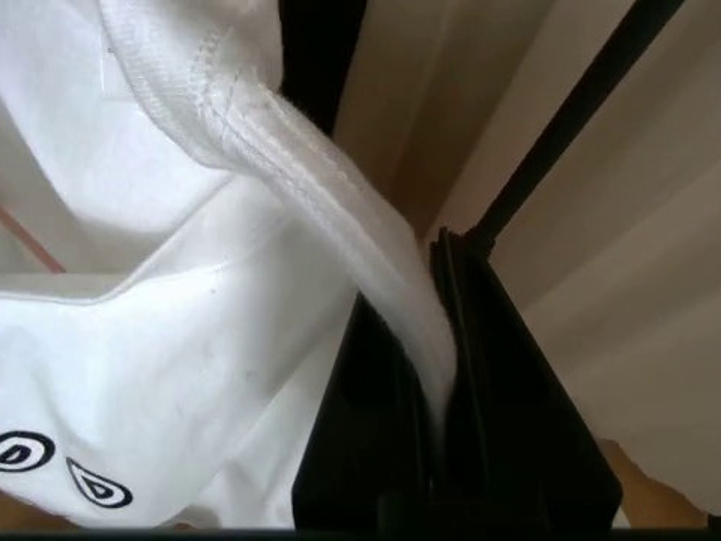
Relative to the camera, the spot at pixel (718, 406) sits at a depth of 31.1 inches.
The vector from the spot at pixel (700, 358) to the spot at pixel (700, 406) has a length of 5.6 inches.
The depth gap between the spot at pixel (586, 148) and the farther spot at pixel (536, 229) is 5.5 inches.
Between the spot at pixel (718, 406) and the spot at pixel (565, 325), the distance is 11.2 inches.
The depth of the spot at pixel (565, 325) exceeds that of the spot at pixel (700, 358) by 4.8 inches.
